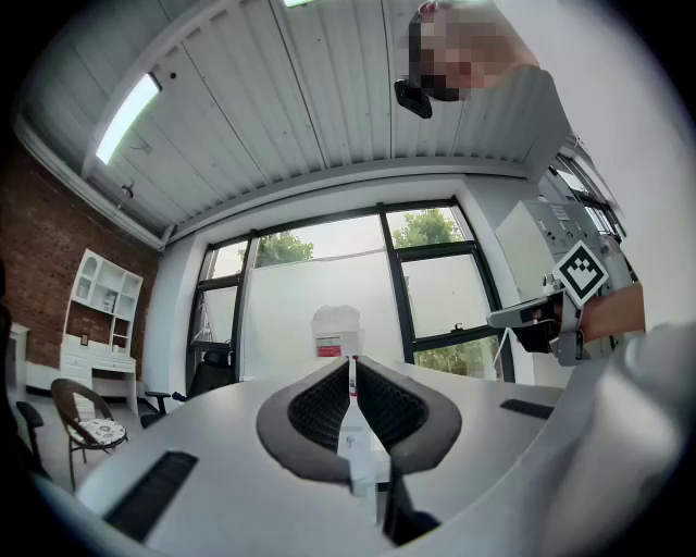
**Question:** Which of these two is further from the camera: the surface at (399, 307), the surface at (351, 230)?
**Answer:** Of the two, the surface at (399, 307) and the surface at (351, 230), the farther is the surface at (351, 230).

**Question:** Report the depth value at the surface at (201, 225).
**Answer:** Measured from the camera, the surface at (201, 225) is 5.9 ft away.

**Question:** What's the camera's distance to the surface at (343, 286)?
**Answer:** From the viewpoint of this photo, the surface at (343, 286) is 5.1 ft away.

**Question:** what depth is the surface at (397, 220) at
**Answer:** From the viewpoint of this photo, the surface at (397, 220) is 5.8 ft away.

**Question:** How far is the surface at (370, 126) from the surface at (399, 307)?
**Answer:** A string stretched from the surface at (370, 126) to the surface at (399, 307) would measure 5.5 ft.

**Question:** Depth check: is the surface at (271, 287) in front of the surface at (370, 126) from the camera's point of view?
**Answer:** No.

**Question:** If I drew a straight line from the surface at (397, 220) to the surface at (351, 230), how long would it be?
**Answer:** The straight-line distance between the surface at (397, 220) and the surface at (351, 230) is 1.7 ft.

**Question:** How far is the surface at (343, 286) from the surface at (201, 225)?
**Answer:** The estimated distance from the surface at (201, 225) to the surface at (343, 286) is 7.2 ft.

